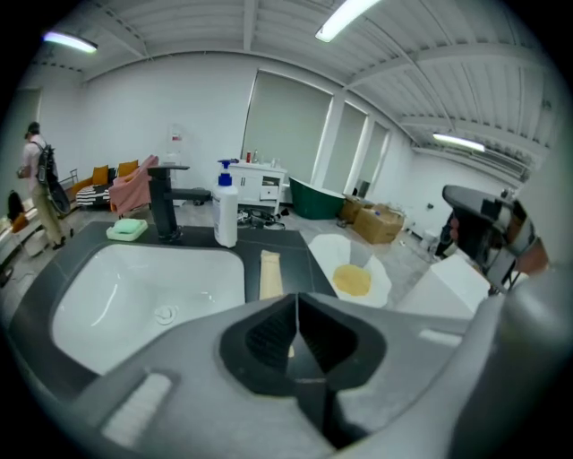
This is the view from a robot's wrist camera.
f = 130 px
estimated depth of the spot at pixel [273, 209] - 103.0 in
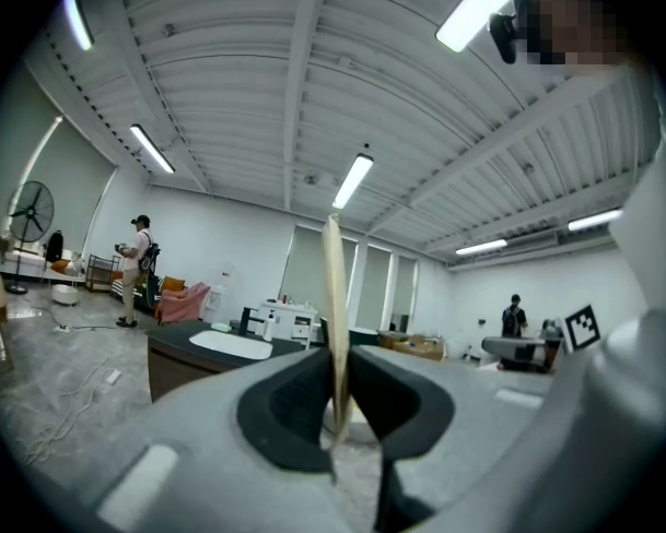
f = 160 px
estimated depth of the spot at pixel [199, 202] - 121.8 in
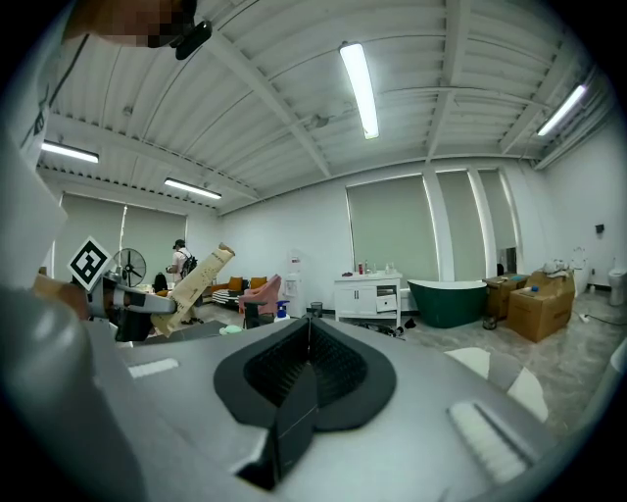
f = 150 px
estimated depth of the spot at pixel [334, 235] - 116.2 in
